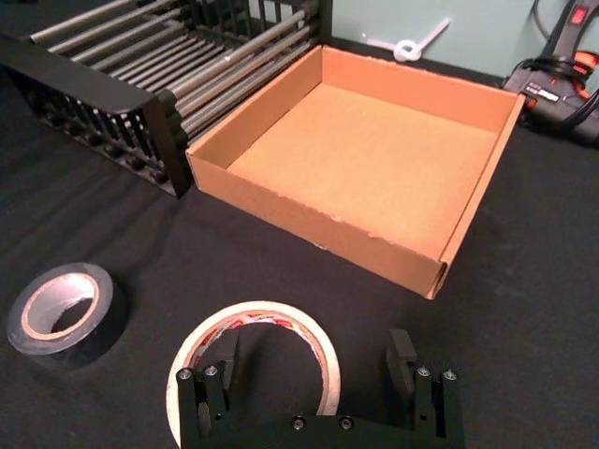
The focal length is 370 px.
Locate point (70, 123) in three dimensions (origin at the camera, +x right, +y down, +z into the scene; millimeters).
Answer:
(-222, -103, 351)

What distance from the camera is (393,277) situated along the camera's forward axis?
235 mm

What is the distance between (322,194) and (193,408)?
189 millimetres

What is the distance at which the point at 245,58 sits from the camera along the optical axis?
310 millimetres

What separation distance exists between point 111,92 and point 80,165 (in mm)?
123

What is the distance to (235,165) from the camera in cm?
32.0

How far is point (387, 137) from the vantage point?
0.335 meters

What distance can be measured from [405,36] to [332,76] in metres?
0.114

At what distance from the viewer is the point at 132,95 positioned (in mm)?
238

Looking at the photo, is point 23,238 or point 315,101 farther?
point 315,101

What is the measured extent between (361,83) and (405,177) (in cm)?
13.3

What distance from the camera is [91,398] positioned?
202 millimetres

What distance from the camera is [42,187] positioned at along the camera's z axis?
31.8 cm

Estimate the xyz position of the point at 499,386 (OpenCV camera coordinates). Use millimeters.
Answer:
(106, 84, 195)

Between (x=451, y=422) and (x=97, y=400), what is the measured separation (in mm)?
182

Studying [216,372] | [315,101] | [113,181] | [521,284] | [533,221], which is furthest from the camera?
[315,101]

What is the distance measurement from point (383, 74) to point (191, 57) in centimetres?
22.8

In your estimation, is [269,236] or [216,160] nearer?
[269,236]

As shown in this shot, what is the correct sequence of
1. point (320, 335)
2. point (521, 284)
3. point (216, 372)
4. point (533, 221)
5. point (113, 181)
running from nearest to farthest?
point (216, 372) < point (320, 335) < point (521, 284) < point (533, 221) < point (113, 181)

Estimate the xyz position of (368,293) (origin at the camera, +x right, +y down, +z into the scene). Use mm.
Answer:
(42, 40, 235)

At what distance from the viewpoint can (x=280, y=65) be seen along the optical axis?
0.344 meters

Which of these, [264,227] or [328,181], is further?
[328,181]

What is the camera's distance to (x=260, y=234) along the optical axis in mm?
271
